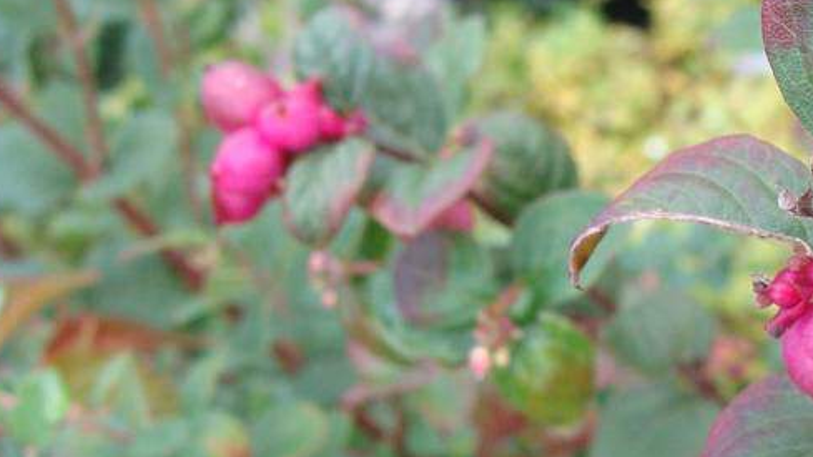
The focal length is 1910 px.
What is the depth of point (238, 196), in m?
0.18
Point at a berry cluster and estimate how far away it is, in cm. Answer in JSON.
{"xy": [261, 133], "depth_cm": 18.6}
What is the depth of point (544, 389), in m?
0.20
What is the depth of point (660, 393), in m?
0.23
